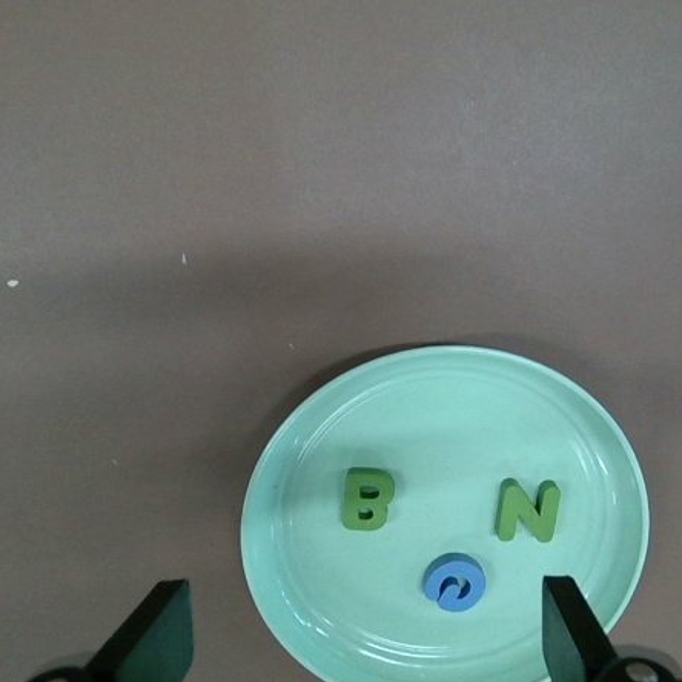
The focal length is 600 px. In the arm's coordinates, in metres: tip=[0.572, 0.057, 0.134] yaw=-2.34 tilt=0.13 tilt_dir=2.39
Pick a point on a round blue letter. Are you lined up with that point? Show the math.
Round blue letter: pixel (453, 584)
Going straight down, the gripper lands at: (380, 426)
Offset right in the picture ≈ 0.037 m
Offset up in the picture ≈ -0.085 m
Picture right, in the arm's axes = (cos(yaw), sin(yaw)) = (cos(-2.34), sin(-2.34)) = (-0.696, -0.718)
Picture up, in the arm's axes = (-sin(yaw), cos(yaw)) = (0.718, -0.696)
Move = offset right × picture right + offset up × picture up = 0.037 × (-0.696, -0.718) + (-0.085) × (0.718, -0.696) = (-0.087, 0.033) m
New position = tip + move = (0.572, 0.057) + (-0.087, 0.033) = (0.485, 0.090) m
Length of the move = √((-0.087)² + 0.033²) = 0.093 m
Lined up (within 0.02 m)? 0.093 ≥ 0.02, so no
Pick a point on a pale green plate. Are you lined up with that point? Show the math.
Pale green plate: pixel (433, 407)
Going straight down, the gripper lands at: (380, 426)
Offset right in the picture ≈ 0.027 m
Offset up in the picture ≈ 0.009 m
Picture right, in the arm's axes = (cos(yaw), sin(yaw)) = (cos(-2.34), sin(-2.34)) = (-0.696, -0.718)
Picture up, in the arm's axes = (-sin(yaw), cos(yaw)) = (0.718, -0.696)
Move = offset right × picture right + offset up × picture up = 0.027 × (-0.696, -0.718) + 0.009 × (0.718, -0.696) = (-0.012, -0.026) m
New position = tip + move = (0.572, 0.057) + (-0.012, -0.026) = (0.560, 0.031) m
Length of the move = √((-0.012)² + (-0.026)²) = 0.029 m
Lined up (within 0.02 m)? 0.029 ≥ 0.02, so no
